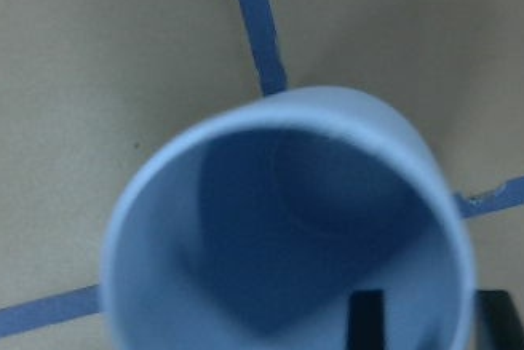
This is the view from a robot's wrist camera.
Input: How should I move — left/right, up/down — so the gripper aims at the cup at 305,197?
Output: Left: 36 millimeters, then up: 3 millimeters.
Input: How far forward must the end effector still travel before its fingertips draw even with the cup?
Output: Roughly 96 millimeters.
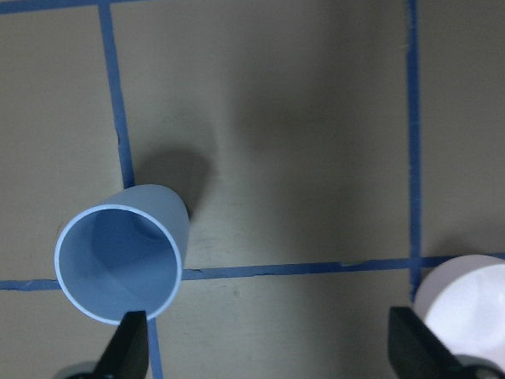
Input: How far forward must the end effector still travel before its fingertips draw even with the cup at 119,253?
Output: Roughly 149 millimeters.
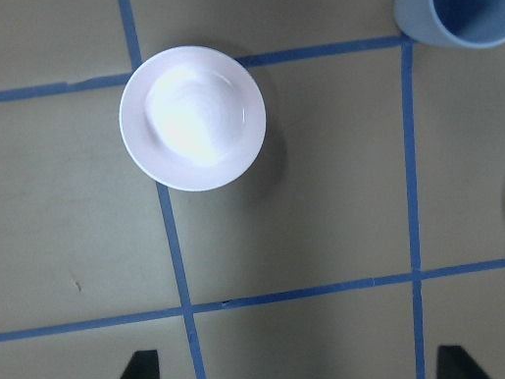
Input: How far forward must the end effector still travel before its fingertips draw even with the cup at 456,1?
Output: Roughly 256 millimeters.
